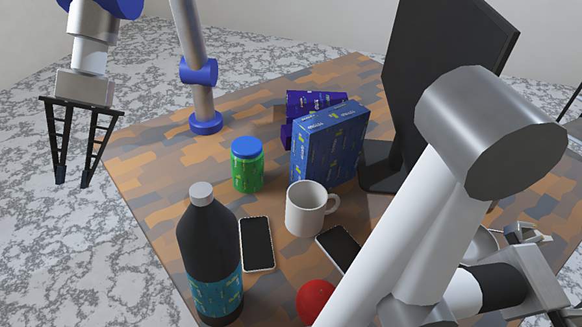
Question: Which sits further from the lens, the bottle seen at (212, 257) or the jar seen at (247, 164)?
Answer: jar

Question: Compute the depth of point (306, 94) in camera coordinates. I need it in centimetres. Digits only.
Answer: 114.3

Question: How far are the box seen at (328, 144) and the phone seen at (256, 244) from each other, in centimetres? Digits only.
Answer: 27.2

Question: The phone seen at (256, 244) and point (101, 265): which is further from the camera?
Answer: point (101, 265)

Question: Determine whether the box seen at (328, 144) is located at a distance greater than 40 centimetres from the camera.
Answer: yes

